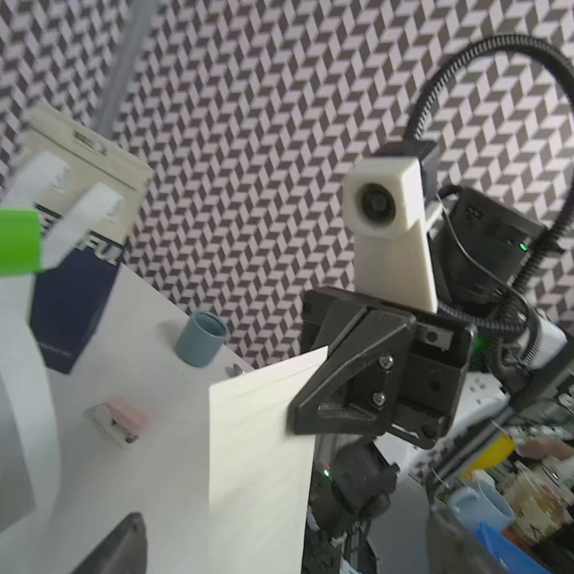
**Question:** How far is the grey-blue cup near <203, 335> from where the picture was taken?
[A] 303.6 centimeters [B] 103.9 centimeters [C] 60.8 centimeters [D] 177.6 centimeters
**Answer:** [C]

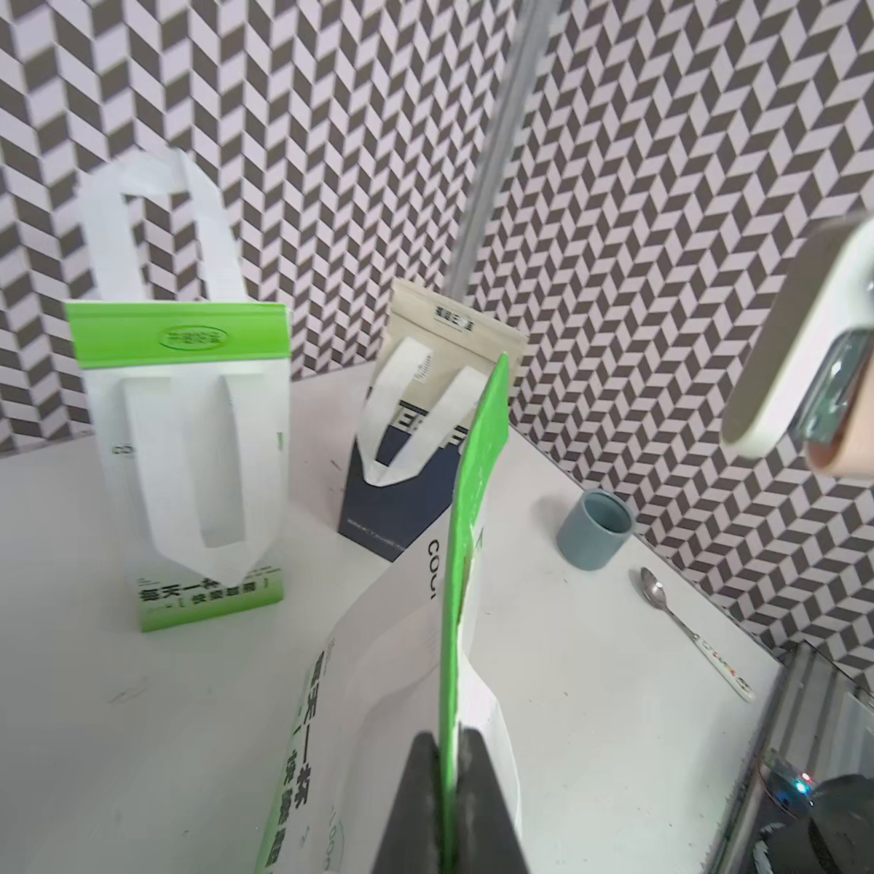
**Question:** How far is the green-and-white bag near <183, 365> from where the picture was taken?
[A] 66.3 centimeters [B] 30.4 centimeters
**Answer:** [B]

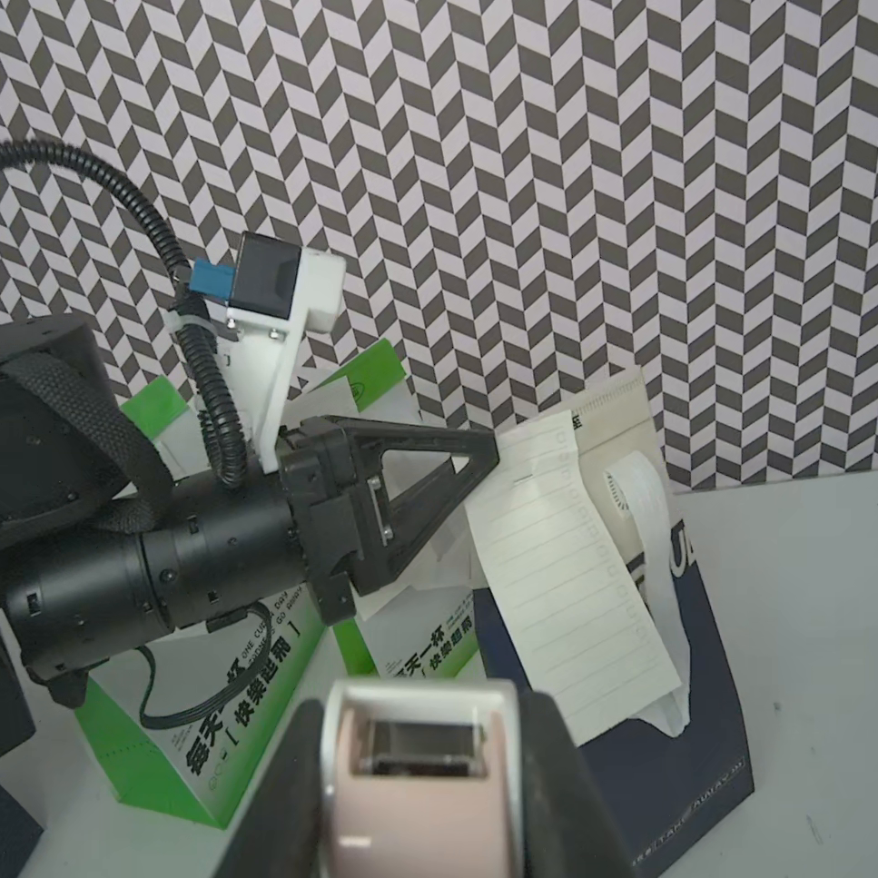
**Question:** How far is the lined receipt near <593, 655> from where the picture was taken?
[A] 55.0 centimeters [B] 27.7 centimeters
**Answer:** [B]

